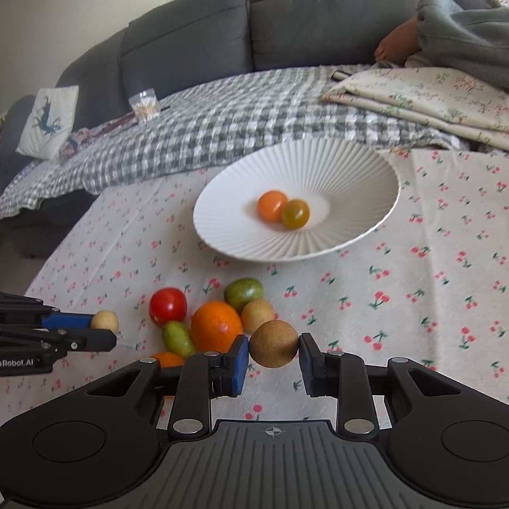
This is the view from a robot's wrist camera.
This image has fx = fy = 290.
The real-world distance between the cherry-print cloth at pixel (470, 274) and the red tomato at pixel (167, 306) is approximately 26.5 centimeters.
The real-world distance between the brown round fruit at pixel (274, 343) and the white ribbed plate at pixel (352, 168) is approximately 25.2 centimeters.
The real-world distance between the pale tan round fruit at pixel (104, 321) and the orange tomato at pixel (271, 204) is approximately 19.8 centimeters.
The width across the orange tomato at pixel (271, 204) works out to 2.8 centimeters.
